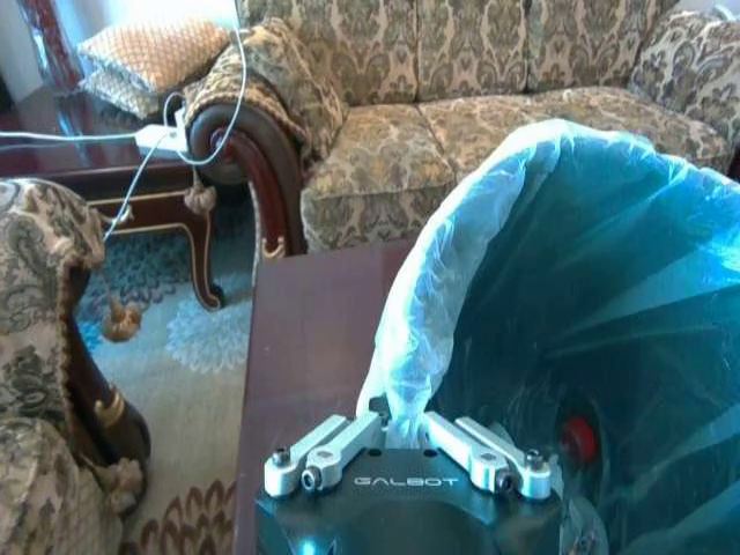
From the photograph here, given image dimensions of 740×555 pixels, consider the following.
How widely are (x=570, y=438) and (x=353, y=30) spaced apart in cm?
155.4

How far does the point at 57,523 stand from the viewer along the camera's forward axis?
2.050ft

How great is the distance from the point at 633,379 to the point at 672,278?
0.07m

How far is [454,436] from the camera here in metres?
0.16

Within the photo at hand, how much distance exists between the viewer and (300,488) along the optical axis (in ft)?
0.46

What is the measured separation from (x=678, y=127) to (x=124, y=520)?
2.12 m

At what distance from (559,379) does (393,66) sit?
1.52m

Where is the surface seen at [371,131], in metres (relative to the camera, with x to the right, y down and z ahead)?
(-0.015, -0.428, 1.448)

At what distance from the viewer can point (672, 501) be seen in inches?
10.23

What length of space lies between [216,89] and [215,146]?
13.0 centimetres

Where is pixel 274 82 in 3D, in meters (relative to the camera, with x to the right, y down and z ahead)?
(-0.333, -0.486, 1.237)

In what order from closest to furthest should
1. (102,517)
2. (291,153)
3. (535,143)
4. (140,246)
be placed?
1. (535,143)
2. (102,517)
3. (291,153)
4. (140,246)

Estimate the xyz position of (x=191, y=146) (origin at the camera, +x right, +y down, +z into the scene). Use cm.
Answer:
(-56.1, -30.4, 114.1)

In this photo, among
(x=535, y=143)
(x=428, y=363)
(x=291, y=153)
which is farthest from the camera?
(x=291, y=153)

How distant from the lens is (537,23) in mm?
1684

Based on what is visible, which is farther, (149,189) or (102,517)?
(149,189)

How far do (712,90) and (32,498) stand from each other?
222.5cm

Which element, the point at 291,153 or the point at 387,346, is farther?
the point at 291,153

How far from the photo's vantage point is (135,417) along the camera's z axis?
40.46 inches

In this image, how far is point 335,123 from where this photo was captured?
1394 millimetres

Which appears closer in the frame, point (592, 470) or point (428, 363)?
point (428, 363)

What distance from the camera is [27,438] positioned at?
641 mm

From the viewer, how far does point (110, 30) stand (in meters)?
1.42
